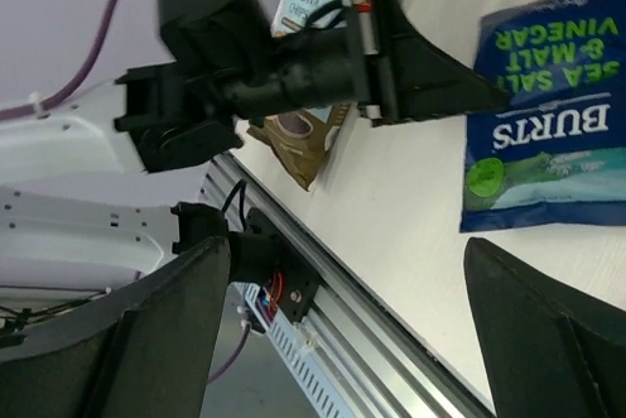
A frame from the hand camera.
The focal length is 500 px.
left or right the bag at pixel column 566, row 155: Right.
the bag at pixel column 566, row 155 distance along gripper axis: 13.7 centimeters.
